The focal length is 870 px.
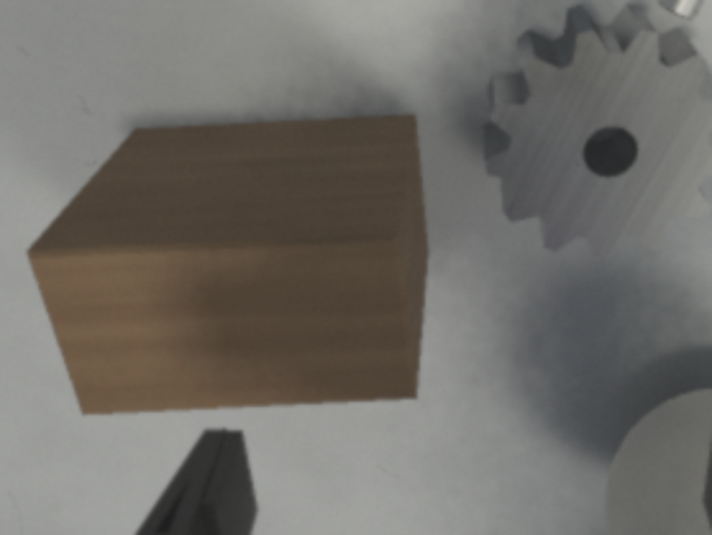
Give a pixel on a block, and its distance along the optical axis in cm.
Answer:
(242, 267), 16.9 cm

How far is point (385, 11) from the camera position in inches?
7.95

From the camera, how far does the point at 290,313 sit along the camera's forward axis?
17.3 centimetres

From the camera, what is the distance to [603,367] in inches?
9.75

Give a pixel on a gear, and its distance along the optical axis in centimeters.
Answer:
(615,165), 19.8 centimeters

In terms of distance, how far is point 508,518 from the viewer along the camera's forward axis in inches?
11.12

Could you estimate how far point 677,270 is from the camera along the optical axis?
0.23 metres

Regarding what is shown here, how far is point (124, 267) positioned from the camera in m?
0.17

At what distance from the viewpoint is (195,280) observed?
171 mm

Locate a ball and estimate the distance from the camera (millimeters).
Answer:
[674, 520], 205 millimeters
